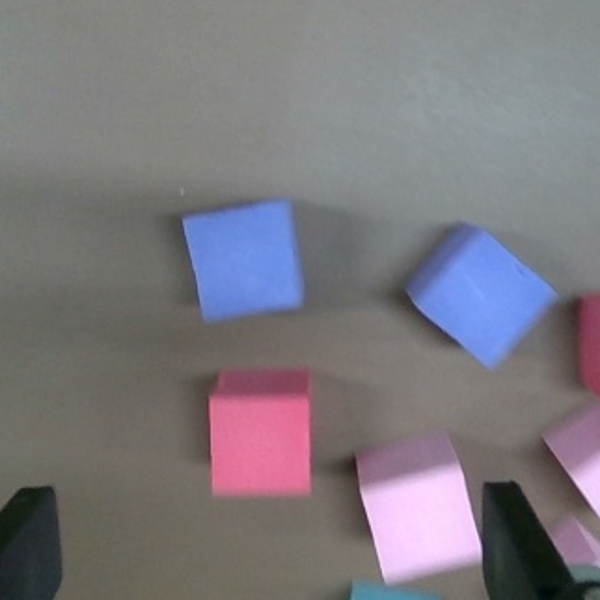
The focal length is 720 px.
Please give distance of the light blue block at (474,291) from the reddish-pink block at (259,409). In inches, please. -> 6
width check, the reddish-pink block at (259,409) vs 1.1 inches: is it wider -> yep
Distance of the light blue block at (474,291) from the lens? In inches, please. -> 16
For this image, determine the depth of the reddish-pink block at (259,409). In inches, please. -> 17
